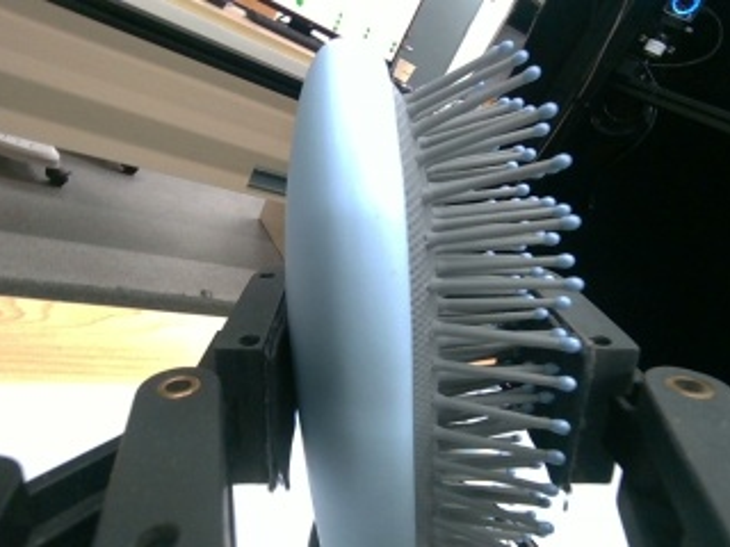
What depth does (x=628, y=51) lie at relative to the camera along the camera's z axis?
4.047 ft

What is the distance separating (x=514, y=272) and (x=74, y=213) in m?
1.688

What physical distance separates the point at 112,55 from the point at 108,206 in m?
0.684

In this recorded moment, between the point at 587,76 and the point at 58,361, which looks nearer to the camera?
the point at 58,361

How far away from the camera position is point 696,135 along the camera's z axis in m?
1.153

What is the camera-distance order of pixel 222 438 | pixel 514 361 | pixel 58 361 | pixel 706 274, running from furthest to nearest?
pixel 706 274 → pixel 58 361 → pixel 514 361 → pixel 222 438

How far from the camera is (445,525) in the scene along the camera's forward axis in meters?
0.080

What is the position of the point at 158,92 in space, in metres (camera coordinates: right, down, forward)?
(-0.483, -0.424, 1.141)

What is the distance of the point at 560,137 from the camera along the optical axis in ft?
4.275

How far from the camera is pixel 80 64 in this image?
1.043m

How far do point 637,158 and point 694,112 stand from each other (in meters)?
0.173

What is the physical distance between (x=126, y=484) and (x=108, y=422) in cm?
22.0

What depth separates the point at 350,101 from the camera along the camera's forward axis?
0.076 m

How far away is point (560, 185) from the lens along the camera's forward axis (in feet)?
4.579

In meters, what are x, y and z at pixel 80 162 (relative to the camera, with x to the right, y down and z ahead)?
(-1.038, -0.404, 1.774)

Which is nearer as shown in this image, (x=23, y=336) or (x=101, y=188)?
(x=23, y=336)

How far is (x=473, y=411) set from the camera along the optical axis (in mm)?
80
